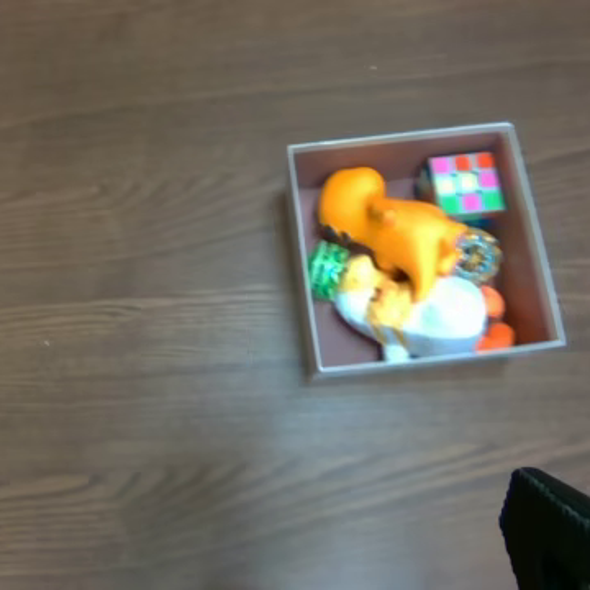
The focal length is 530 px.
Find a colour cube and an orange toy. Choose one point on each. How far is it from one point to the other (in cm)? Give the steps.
Colour cube: at (462, 174), depth ≈ 47.2 cm
Orange toy: at (407, 231), depth ≈ 43.6 cm
Offset across the image ≈ 8.3 cm
Depth offset = 47.2 − 43.6 = 3.6 cm
Distance = √(offset across the image² + depth offset²) = √(8.3² + 3.6²) = 9.0 cm
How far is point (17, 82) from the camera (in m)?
0.574
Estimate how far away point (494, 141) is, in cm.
46.8
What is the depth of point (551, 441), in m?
0.473
